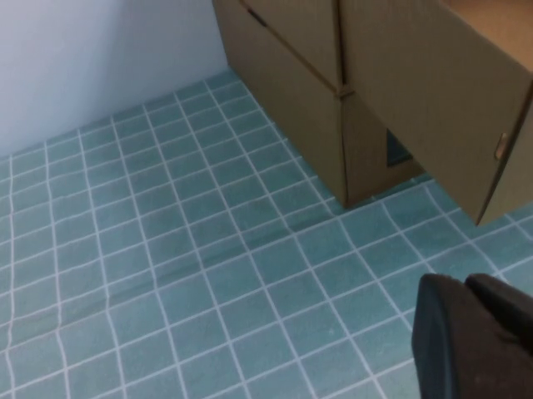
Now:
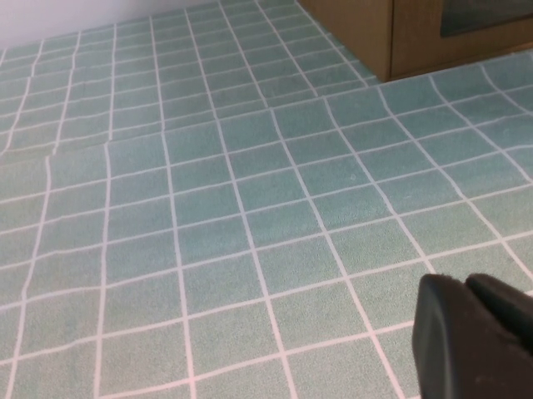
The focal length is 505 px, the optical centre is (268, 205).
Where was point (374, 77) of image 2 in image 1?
[333, 199]
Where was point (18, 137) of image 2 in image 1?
[20, 299]
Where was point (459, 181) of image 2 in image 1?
hidden
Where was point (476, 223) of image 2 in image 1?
hidden
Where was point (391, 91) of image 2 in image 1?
[350, 222]
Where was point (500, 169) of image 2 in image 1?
hidden
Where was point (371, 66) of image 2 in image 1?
[330, 187]
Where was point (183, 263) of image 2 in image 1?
out of view
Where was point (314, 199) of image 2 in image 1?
[302, 361]
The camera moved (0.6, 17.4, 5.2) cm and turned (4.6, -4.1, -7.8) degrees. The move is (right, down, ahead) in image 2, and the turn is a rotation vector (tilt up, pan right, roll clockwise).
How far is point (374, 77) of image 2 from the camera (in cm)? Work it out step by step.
Match in image 1: (333, 199)
Lens distortion: small
With the camera's turn undone = (333, 199) rotated by (-4.6, 4.1, 7.8) degrees = (368, 251)
Disparity in y = 251 - 77 = 174 px
Pixels from centre = 251 - 205 = 46 px
Depth = (focal length × move down - pixels from centre × move ahead) / disparity = (505 × 17.4 - 46 × 5.2) / 174 = (8787 - 239.2) / 174 = 8547.8 / 174 = 49.1 cm
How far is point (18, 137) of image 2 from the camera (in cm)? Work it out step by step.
Match in image 1: (20, 299)
Lens distortion: small
With the camera's turn undone = (20, 299) rotated by (-4.6, 4.1, 7.8) degrees = (47, 306)
Disparity in y = 306 - 137 = 169 px
Pixels from centre = 306 - 205 = 101 px
Depth = (focal length × move down - pixels from centre × move ahead) / disparity = (505 × 17.4 - 101 × 5.2) / 169 = (8787 - 525.2) / 169 = 8261.8 / 169 = 48.9 cm
